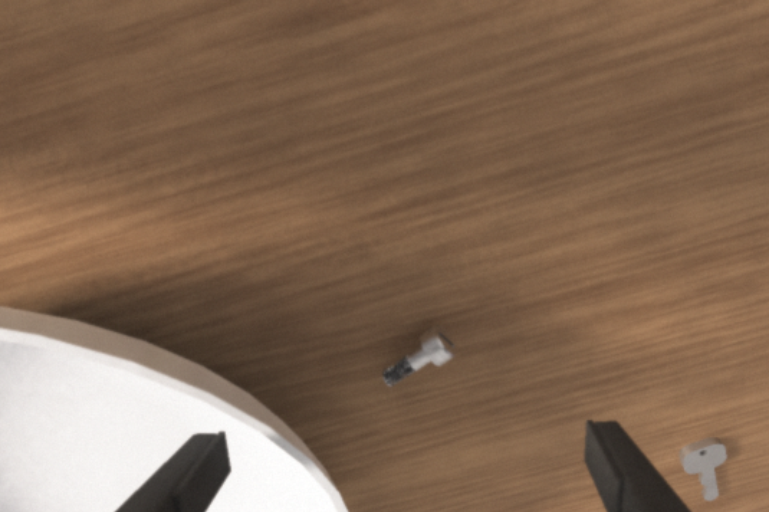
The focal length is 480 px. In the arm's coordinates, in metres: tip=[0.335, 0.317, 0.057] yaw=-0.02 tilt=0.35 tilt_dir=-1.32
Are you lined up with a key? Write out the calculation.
Key: at (705, 463)
Spot straight below the gripper: (401, 324)
Offset right in the picture ≈ 0.125 m
Offset up in the picture ≈ -0.094 m
Picture right, in the arm's axes = (cos(yaw), sin(yaw)) = (cos(-0.02), sin(-0.02)) = (1.000, -0.020)
Picture up, in the arm's axes = (-sin(yaw), cos(yaw)) = (0.020, 1.000)
Move = offset right × picture right + offset up × picture up = 0.125 × (1.000, -0.020) + (-0.094) × (0.020, 1.000) = (0.123, -0.097) m
Goal = tip + move = (0.335, 0.317) + (0.123, -0.097) = (0.458, 0.220) m
Length of the move = √(0.123² + (-0.097)²) = 0.157 m
Lined up (within 0.02 m)? 0.157 ≥ 0.02, so no
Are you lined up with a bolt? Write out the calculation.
Bolt: at (430, 350)
Spot straight below the gripper: (401, 324)
Offset right in the picture ≈ 0.008 m
Offset up in the picture ≈ -0.003 m
Picture right, in the arm's axes = (cos(yaw), sin(yaw)) = (cos(-0.02), sin(-0.02)) = (1.000, -0.020)
Picture up, in the arm's axes = (-sin(yaw), cos(yaw)) = (0.020, 1.000)
Move = offset right × picture right + offset up × picture up = 0.008 × (1.000, -0.020) + (-0.003) × (0.020, 1.000) = (0.008, -0.003) m
Goal = tip + move = (0.335, 0.317) + (0.008, -0.003) = (0.343, 0.314) m
Length of the move = √(0.008² + (-0.003)²) = 0.009 m
Lined up (within 0.02 m)? 0.009 < 0.02, so yes
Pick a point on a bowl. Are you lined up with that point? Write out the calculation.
Bowl: at (127, 426)
Spot straight below the gripper: (401, 324)
Offset right in the picture ≈ -0.090 m
Offset up in the picture ≈ -0.029 m
Picture right, in the arm's axes = (cos(yaw), sin(yaw)) = (cos(-0.02), sin(-0.02)) = (1.000, -0.020)
Picture up, in the arm's axes = (-sin(yaw), cos(yaw)) = (0.020, 1.000)
Move = offset right × picture right + offset up × picture up = -0.090 × (1.000, -0.020) + (-0.029) × (0.020, 1.000) = (-0.091, -0.027) m
Goal = tip + move = (0.335, 0.317) + (-0.091, -0.027) = (0.244, 0.290) m
Length of the move = √((-0.091)² + (-0.027)²) = 0.095 m
Lined up (within 0.02 m)? 0.095 ≥ 0.02, so no
